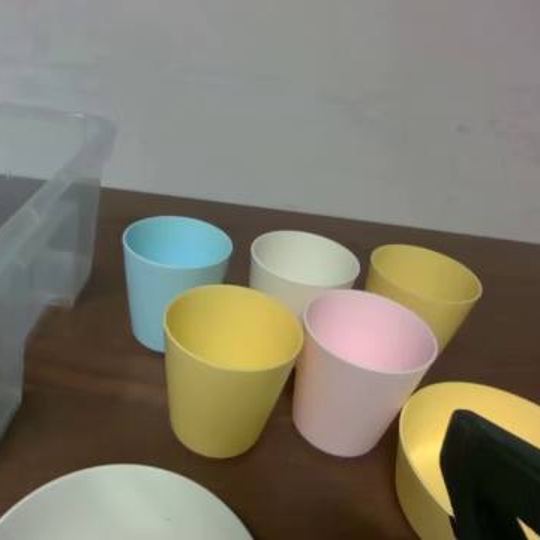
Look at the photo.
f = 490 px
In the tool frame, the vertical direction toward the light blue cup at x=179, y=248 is down.
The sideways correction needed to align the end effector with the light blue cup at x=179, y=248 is 19 mm left.
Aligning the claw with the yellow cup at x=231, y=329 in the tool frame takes 16 mm right and 86 mm down.
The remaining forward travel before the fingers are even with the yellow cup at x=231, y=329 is 183 mm.
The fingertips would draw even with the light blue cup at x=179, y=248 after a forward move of 268 mm.
